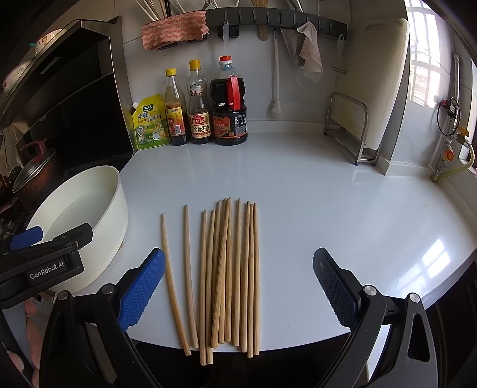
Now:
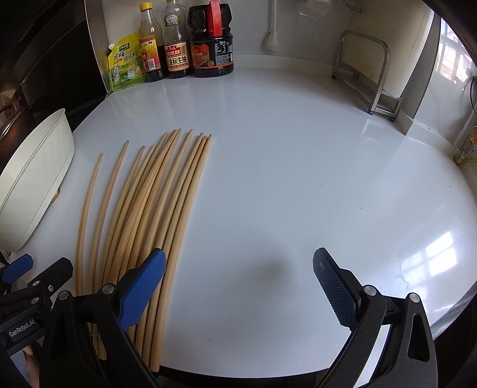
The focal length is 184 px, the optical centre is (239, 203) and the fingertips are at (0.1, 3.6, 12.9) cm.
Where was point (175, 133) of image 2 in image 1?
[228, 201]
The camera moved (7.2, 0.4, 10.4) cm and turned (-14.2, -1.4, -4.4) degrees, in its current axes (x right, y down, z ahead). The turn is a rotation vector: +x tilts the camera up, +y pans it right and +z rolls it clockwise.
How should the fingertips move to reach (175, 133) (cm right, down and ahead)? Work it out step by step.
In image 1: (228, 201)
Lens distortion: too large to triangulate
Estimated depth ~ 20.7 cm
Right of the camera ~ -8.0 cm
Down from the camera ~ -8.7 cm
Offset = (right, down, depth) - fingertips = (-8.0, -8.7, 20.7) - (0.1, 3.6, 12.9) = (-8.1, -12.3, 7.8) cm
Would closing now pinch that exact spot? no
